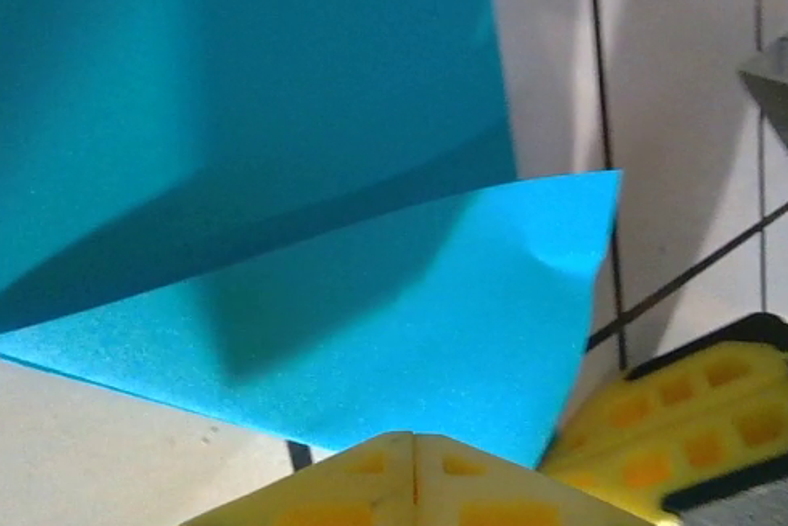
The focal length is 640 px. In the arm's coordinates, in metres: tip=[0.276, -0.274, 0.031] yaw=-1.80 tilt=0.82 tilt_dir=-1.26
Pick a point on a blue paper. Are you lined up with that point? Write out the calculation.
Blue paper: at (177, 63)
Where the gripper would land if lowered vertically: (335, 433)
Offset right in the image ≈ -0.025 m
Offset up in the image ≈ 0.058 m
Image right, in the arm's axes = (cos(yaw), sin(yaw)) = (cos(-1.80), sin(-1.80)) = (-0.227, -0.974)
Image up, in the arm's axes = (-sin(yaw), cos(yaw)) = (0.974, -0.227)
Move = offset right * image right + offset up * image up = -0.025 * (-0.227, -0.974) + 0.058 * (0.974, -0.227) = (0.062, 0.011) m
New position = tip + move = (0.276, -0.274) + (0.062, 0.011) = (0.338, -0.263) m
Distance to move = sqrt(0.062^2 + 0.011^2) = 0.063 m
Lined up (within 0.02 m)? 0.063 >= 0.02, so no
